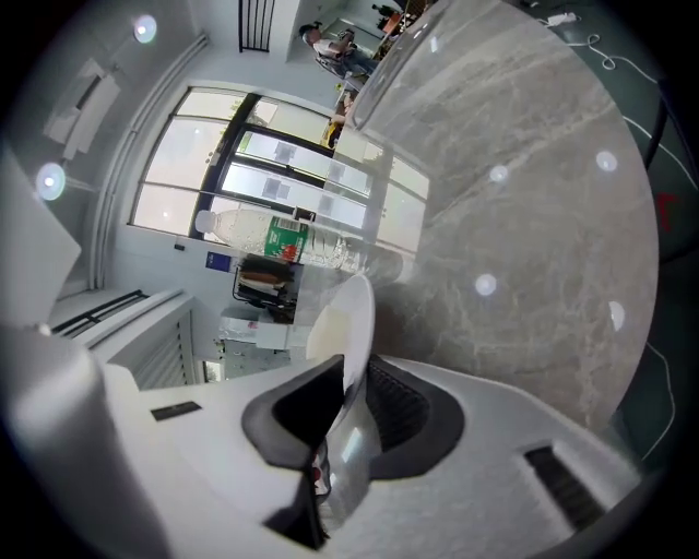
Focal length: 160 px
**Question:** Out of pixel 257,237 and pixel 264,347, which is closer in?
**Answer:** Closer: pixel 257,237

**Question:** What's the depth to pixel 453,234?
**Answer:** About 10.5 centimetres from the camera.

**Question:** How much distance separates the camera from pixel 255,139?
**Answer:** About 269.0 centimetres.

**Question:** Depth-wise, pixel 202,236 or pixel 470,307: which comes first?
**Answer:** Pixel 470,307 is closer to the camera.

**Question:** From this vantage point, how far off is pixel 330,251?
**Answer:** I'd estimate 24.8 centimetres.

